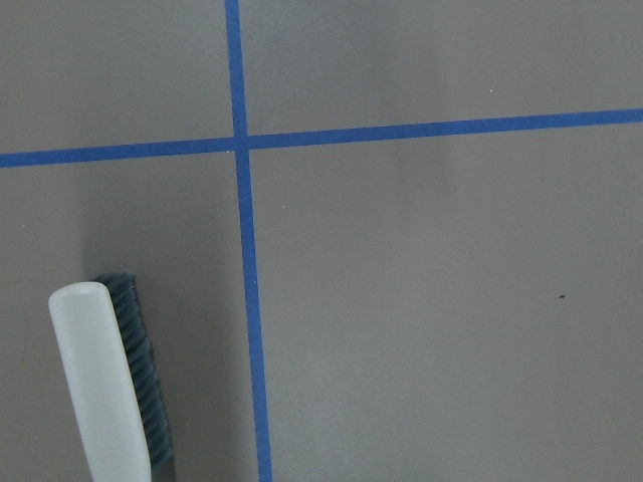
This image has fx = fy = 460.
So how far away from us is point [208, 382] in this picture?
34.7 centimetres
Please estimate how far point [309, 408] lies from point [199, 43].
28.2 centimetres
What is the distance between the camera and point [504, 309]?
35.0 centimetres
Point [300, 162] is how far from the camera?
34.5 centimetres
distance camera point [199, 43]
34.0 centimetres
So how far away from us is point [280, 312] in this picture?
34.7 centimetres
